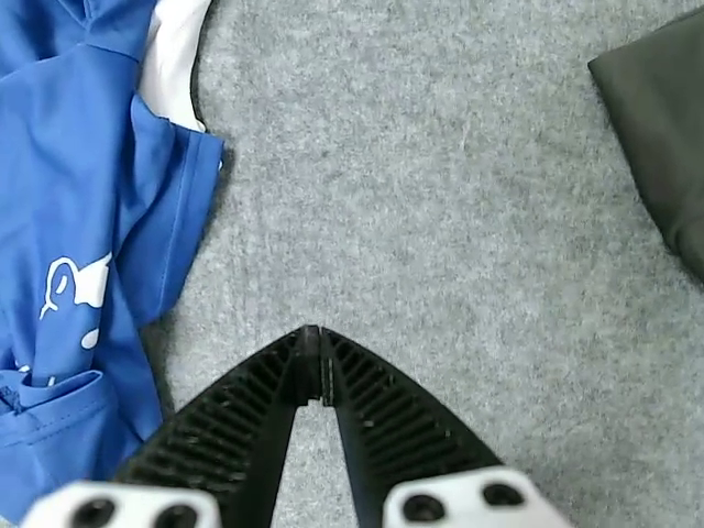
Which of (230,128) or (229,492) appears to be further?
(230,128)

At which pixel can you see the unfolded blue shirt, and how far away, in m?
(76, 198), 0.250 m

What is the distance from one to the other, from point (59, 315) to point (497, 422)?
23.9 cm

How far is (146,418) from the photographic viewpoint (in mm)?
281

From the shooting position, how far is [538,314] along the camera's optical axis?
27.7cm

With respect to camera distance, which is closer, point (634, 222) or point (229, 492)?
point (229, 492)

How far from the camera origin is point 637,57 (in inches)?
10.32

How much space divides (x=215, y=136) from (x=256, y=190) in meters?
0.037

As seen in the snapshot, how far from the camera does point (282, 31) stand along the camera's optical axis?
28.3cm

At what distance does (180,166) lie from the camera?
26.9 centimetres

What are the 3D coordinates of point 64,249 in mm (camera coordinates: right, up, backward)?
(-138, 5, -253)

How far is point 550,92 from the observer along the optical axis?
272mm

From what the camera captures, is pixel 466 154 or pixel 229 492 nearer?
pixel 229 492

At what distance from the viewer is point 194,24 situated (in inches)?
10.67

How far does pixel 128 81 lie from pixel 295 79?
8.8cm

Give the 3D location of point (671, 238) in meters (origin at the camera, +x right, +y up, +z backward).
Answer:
(0.175, 0.011, -0.264)

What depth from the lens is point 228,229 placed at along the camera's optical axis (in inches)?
11.41

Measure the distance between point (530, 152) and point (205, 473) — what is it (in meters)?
0.248
